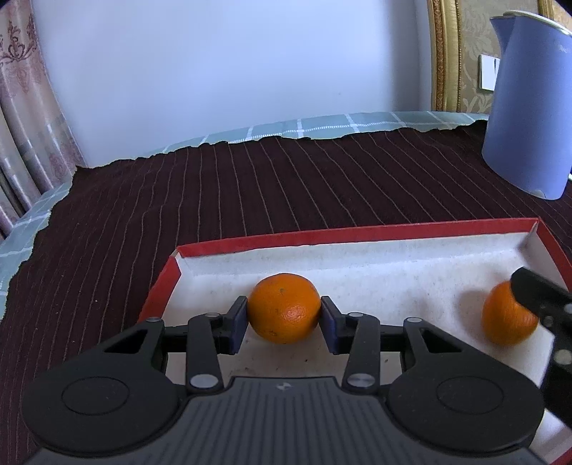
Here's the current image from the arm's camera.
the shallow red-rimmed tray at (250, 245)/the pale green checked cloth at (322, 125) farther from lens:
The pale green checked cloth.
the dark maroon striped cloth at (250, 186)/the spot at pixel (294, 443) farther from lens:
The dark maroon striped cloth at (250, 186).
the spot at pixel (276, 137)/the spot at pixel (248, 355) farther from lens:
The spot at pixel (276, 137).
